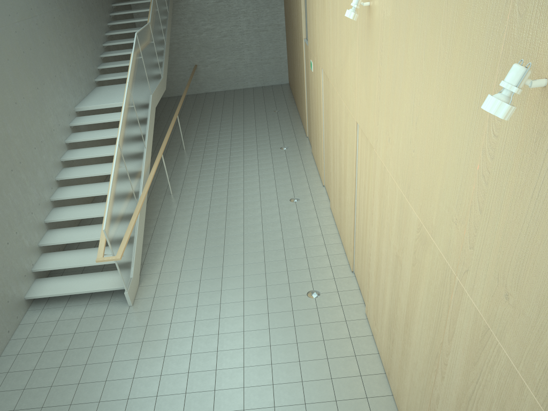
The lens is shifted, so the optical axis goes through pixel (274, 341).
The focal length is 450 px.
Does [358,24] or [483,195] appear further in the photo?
[358,24]

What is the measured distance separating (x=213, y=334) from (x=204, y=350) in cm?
31

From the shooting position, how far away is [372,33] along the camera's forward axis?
4070 mm

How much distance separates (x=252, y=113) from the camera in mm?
13174

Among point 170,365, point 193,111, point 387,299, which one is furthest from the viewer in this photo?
point 193,111

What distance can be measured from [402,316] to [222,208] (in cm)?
543

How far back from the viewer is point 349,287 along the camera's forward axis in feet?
20.5

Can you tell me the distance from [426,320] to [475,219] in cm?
109

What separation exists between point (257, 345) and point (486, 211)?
11.6 ft

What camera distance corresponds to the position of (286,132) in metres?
11.6

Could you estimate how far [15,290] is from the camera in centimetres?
631

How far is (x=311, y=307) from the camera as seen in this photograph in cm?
598

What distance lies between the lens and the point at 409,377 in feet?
13.2

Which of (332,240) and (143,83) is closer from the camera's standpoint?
(332,240)

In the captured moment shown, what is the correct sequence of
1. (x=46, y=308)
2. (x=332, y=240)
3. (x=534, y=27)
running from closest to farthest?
(x=534, y=27) < (x=46, y=308) < (x=332, y=240)

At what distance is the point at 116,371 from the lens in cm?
540

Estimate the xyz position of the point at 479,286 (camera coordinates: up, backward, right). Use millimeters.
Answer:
(297, -2428, 1099)

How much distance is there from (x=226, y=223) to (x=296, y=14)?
625 cm

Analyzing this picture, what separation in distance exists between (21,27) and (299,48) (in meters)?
6.15

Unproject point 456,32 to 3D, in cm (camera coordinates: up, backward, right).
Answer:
(163, -239, 96)

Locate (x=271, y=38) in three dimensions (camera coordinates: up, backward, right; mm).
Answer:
(9825, -14726, -78)

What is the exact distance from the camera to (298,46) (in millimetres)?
10982

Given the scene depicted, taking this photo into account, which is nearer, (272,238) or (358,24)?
(358,24)
